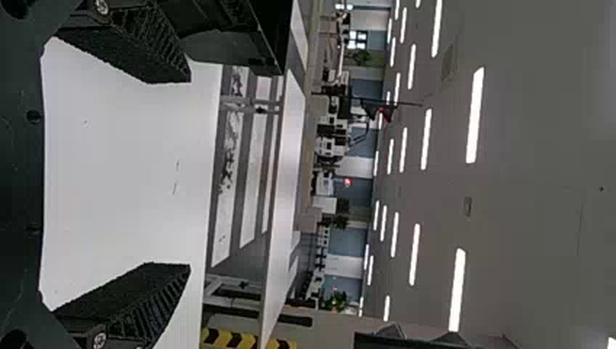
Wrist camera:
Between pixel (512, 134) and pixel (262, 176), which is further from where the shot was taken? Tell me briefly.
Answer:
Between pixel (512, 134) and pixel (262, 176), the one that lies farther from the camera is pixel (262, 176).
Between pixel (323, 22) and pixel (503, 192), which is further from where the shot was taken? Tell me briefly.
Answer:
Between pixel (323, 22) and pixel (503, 192), the one that lies farther from the camera is pixel (323, 22).
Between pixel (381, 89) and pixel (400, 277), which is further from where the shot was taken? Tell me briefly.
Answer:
Between pixel (381, 89) and pixel (400, 277), the one that lies farther from the camera is pixel (381, 89).
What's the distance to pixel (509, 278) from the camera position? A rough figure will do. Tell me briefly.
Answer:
The range from the camera to pixel (509, 278) is 3.0 meters.
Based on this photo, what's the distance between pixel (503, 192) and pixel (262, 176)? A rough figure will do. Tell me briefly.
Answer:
Pixel (503, 192) and pixel (262, 176) are 2.7 meters apart.
